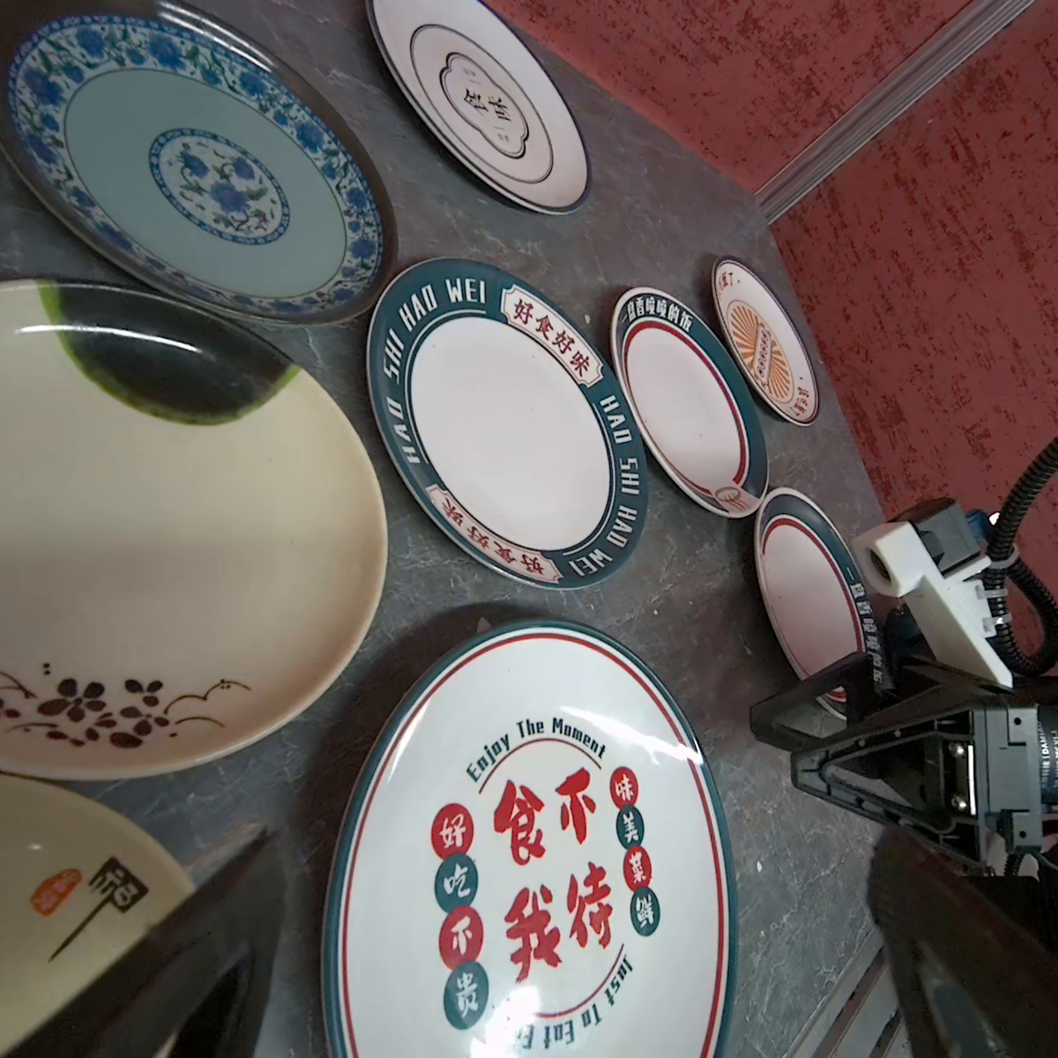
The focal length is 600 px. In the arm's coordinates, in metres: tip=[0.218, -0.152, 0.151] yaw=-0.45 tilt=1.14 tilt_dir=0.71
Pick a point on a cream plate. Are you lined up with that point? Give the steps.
Cream plate: at (70, 516)
Spot straight below the gripper: (279, 882)
Error right in the image ≈ -0.085 m
Error up in the image ≈ 0.092 m
Image right, in the arm's axes = (cos(yaw), sin(yaw)) = (cos(-0.45), sin(-0.45)) = (0.900, -0.435)
Image up, in the arm's axes = (-sin(yaw), cos(yaw)) = (0.435, 0.900)
Move = error right × image right + error up × image up = -0.085 × (0.900, -0.435) + 0.092 × (0.435, 0.900) = (-0.036, 0.120) m
New position = tip + move = (0.218, -0.152) + (-0.036, 0.120) = (0.182, -0.032) m
Length of the move = √((-0.036)² + 0.120²) = 0.125 m
Lined up (within 0.02 m)? 0.125 ≥ 0.02, so no
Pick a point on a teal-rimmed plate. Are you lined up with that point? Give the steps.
Teal-rimmed plate: at (500, 398)
Spot straight below the gripper: (279, 882)
Error right in the image ≈ 0.065 m
Error up in the image ≈ 0.218 m
Image right, in the arm's axes = (cos(yaw), sin(yaw)) = (cos(-0.45), sin(-0.45)) = (0.900, -0.435)
Image up, in the arm's axes = (-sin(yaw), cos(yaw)) = (0.435, 0.900)
Move = error right × image right + error up × image up = 0.065 × (0.900, -0.435) + 0.218 × (0.435, 0.900) = (0.153, 0.168) m
New position = tip + move = (0.218, -0.152) + (0.153, 0.168) = (0.371, 0.016) m
Length of the move = √(0.153² + 0.168²) = 0.227 m
Lined up (within 0.02 m)? 0.227 ≥ 0.02, so no
